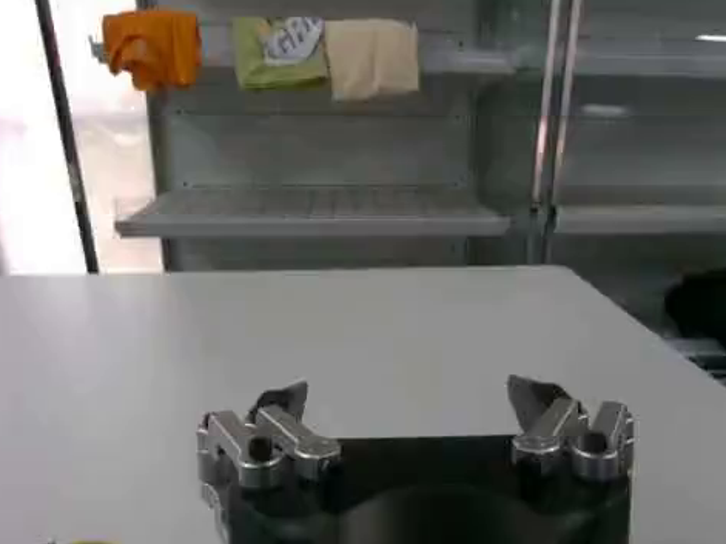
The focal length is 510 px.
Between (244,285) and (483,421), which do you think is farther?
(244,285)

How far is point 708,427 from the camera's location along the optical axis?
0.339 m

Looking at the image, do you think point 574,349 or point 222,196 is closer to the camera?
point 574,349

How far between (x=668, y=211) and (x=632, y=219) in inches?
6.29

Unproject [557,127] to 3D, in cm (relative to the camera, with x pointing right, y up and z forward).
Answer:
(40.2, 29.9, 103.4)

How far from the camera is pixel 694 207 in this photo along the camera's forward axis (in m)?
1.333

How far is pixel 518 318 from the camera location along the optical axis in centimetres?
52.0

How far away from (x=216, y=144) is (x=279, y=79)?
0.489m

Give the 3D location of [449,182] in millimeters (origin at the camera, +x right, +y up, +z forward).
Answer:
(264, 270, 1544)

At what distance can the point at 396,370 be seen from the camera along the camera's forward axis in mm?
424

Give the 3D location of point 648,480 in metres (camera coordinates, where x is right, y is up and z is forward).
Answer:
(0.173, -0.126, 0.294)

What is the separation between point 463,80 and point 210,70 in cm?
71.1

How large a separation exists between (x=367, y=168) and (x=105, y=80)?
2.821ft

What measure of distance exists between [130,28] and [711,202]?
4.999 feet

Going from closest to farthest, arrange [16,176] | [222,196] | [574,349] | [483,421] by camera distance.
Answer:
[483,421], [574,349], [222,196], [16,176]

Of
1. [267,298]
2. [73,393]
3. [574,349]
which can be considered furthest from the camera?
[267,298]

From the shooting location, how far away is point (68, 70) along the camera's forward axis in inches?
64.40

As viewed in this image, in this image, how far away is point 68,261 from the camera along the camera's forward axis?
6.011 ft

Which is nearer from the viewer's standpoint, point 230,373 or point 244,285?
point 230,373

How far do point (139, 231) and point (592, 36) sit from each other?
52.32 inches

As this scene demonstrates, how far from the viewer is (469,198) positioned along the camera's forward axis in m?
1.420

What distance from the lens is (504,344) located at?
1.532ft

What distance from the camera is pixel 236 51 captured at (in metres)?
1.076
